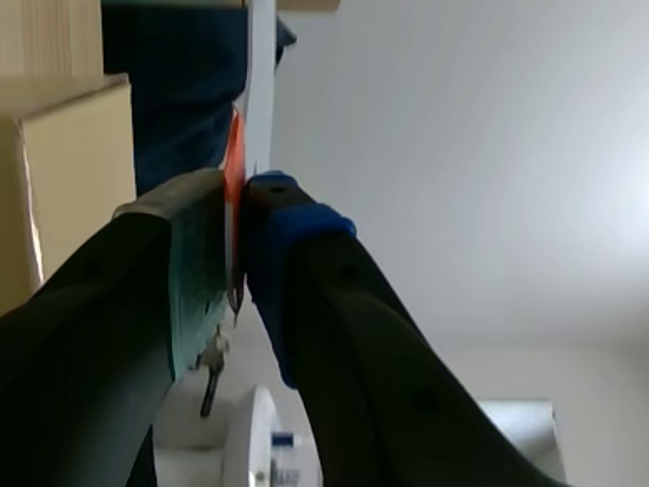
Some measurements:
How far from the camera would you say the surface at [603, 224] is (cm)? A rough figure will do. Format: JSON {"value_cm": 186}
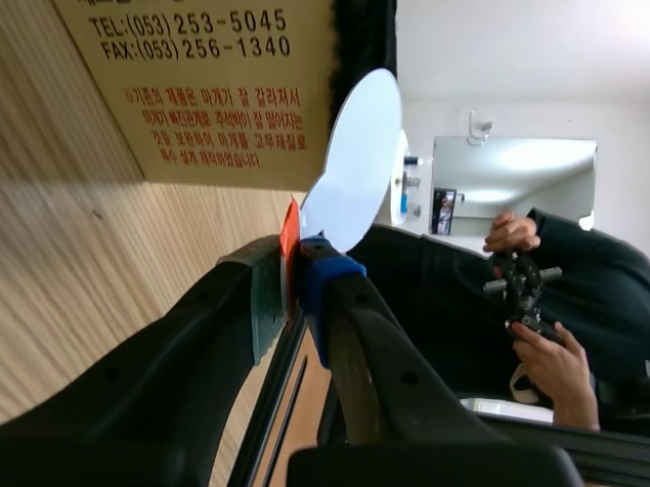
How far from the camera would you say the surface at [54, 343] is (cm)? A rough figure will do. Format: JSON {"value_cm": 17}
